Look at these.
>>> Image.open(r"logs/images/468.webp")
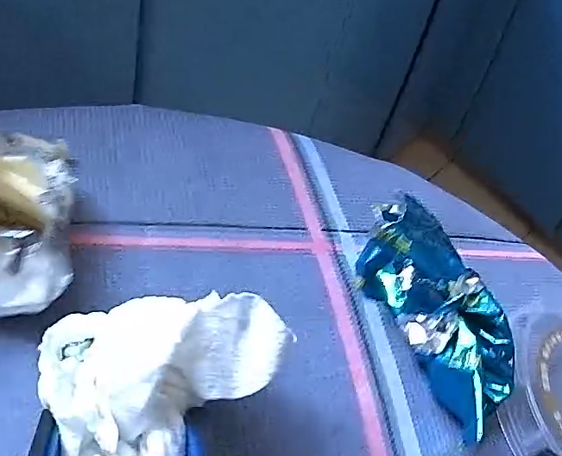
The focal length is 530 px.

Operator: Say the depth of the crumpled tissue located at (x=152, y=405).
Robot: 4.0 in.
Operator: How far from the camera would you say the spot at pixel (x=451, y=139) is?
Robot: 57.1 in.
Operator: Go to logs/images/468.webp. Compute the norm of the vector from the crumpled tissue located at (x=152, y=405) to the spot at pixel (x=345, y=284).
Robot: 3.7 in.
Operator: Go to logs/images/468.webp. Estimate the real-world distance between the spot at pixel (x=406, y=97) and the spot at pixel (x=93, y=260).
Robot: 43.0 in.
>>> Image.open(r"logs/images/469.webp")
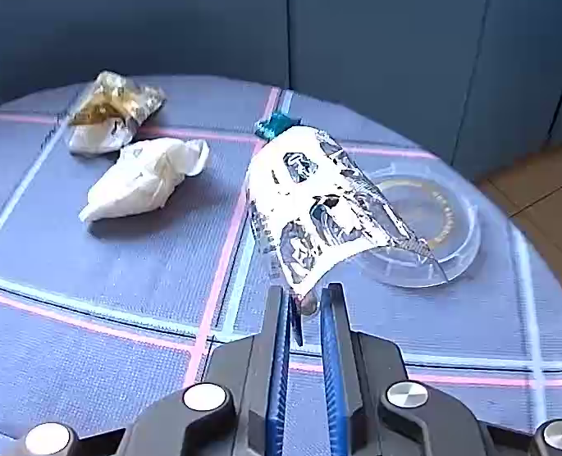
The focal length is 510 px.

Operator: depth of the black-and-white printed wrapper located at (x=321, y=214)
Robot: 5.2 in.
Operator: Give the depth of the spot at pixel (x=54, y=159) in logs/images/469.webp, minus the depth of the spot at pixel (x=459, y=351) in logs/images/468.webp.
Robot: 7.6 in.
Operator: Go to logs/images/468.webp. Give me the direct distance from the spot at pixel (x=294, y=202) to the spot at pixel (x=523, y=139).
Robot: 51.2 in.
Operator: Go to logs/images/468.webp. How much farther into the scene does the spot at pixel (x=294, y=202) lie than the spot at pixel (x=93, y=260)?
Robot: 1.7 in.
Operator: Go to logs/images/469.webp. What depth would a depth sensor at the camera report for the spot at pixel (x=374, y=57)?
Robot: 28.0 in.
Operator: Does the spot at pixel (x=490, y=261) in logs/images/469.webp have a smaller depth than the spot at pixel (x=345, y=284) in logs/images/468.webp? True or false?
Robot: False.
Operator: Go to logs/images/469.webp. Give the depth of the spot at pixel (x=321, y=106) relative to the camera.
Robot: 14.7 in.
